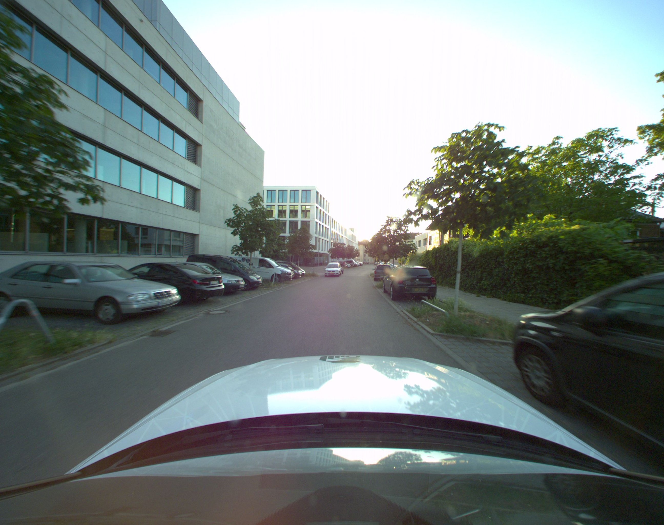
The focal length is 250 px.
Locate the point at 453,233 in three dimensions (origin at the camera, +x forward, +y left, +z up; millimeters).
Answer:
(7303, -3428, 795)

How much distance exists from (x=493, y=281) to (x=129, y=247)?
123 ft

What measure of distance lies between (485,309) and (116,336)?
32.1 ft

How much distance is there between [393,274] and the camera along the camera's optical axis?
1057 cm

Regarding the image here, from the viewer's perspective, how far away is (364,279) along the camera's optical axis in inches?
955

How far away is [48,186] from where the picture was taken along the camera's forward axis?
4111mm

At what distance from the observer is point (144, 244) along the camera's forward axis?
52.6m

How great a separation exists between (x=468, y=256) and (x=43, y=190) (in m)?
14.9

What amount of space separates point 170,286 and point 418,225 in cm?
764

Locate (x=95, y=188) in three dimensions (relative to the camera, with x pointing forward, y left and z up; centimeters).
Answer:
(550, 533, 158)

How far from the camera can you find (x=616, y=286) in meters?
2.04

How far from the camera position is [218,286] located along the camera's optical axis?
30.5 ft

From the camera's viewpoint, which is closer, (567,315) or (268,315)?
(567,315)

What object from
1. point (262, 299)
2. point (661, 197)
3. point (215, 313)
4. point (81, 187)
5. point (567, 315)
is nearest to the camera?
point (567, 315)

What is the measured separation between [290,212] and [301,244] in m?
29.7

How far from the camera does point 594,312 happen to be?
2.16 m

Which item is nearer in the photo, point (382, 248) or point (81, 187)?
point (81, 187)

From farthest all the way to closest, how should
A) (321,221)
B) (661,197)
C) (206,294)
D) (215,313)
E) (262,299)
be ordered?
(321,221), (661,197), (262,299), (206,294), (215,313)

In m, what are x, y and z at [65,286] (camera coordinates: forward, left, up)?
(6.03, 6.59, -0.60)

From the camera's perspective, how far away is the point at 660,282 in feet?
5.78

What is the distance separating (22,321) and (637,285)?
34.9 feet

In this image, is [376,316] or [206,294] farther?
[206,294]

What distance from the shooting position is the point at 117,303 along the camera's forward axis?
593 centimetres
